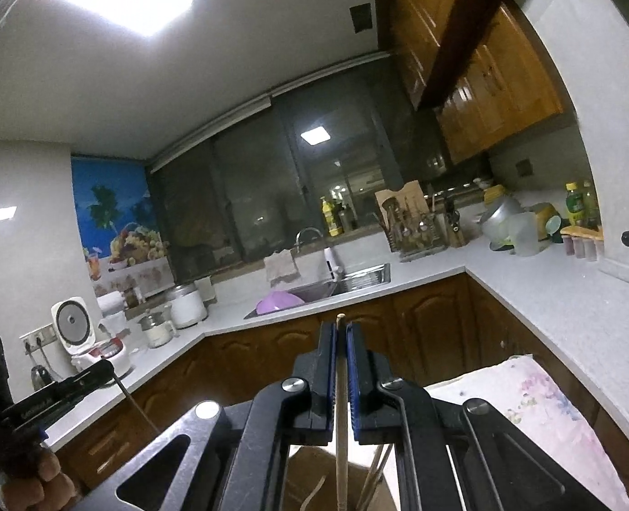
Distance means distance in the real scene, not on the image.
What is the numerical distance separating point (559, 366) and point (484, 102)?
993mm

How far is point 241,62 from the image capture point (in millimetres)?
1406

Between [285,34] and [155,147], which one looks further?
[155,147]

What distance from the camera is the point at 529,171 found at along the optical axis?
3.572 ft

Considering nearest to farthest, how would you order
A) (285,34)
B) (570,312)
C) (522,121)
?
(570,312), (522,121), (285,34)

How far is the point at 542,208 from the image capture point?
3.048 ft

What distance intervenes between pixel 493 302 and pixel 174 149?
99.41 inches

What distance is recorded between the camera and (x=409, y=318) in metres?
1.192

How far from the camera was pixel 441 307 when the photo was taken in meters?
1.148

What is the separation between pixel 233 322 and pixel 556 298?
1.469 meters

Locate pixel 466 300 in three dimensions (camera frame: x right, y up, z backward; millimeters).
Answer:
(676, -202, -1113)

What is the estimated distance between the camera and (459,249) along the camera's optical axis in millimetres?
1359

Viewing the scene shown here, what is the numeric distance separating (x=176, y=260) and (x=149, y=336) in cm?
104.5

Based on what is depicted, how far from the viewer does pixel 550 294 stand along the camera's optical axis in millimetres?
537

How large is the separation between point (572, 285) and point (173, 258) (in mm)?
2667

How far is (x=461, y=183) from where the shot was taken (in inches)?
64.38

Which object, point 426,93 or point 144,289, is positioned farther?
point 144,289

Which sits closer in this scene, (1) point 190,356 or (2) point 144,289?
(1) point 190,356

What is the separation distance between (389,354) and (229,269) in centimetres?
136.3

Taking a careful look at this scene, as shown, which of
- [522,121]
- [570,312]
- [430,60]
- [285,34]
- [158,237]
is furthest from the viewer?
[158,237]

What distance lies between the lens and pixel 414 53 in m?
1.085

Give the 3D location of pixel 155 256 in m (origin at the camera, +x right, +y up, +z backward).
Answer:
(-1.358, -0.008, -2.111)

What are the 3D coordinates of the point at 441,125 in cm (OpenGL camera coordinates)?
(80.2, 84.2, -152.5)
